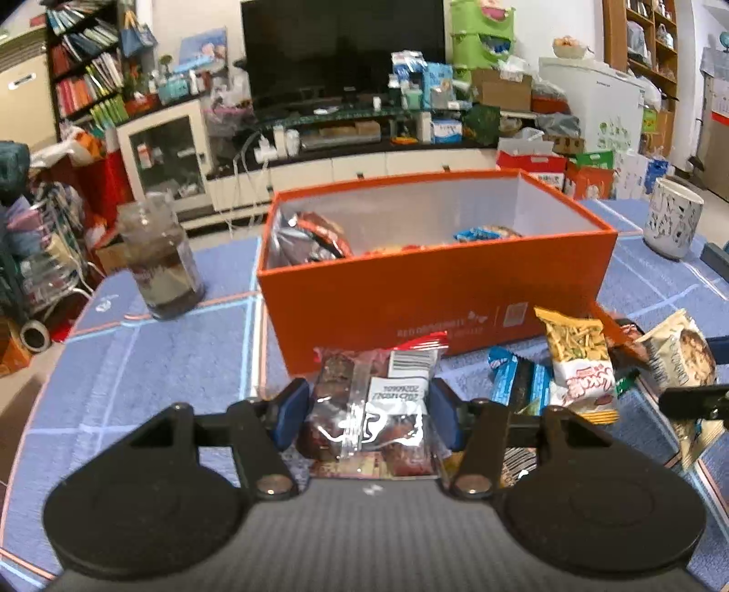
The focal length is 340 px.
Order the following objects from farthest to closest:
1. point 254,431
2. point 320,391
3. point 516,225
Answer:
point 516,225 > point 320,391 > point 254,431

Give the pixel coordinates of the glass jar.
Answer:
[160,260]

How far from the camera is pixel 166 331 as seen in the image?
1.058 ft

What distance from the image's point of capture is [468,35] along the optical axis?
135.8 centimetres

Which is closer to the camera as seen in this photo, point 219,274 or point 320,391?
point 320,391

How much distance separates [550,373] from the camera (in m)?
0.22

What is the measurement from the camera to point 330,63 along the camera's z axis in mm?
1370

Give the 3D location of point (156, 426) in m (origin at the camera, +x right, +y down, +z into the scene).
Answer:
(-0.060, 0.034, 0.075)

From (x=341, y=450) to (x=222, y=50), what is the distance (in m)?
2.16

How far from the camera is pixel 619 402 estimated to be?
216 millimetres

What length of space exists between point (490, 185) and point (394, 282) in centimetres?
22.7

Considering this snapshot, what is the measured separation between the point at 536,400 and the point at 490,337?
0.08 m

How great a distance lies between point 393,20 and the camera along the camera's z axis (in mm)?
1249

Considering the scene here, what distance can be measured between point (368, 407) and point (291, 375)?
13.4 centimetres

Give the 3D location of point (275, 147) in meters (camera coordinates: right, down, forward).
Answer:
(-0.445, -0.689, 1.352)

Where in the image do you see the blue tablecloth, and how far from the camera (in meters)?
(137, 364), 0.283 meters

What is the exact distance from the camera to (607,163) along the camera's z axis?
1.38 m

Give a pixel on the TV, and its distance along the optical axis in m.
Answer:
[342,46], 1.320 m

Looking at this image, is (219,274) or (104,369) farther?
(219,274)

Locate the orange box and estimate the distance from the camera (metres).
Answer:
[433, 292], 0.228 metres

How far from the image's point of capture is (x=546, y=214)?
328 mm
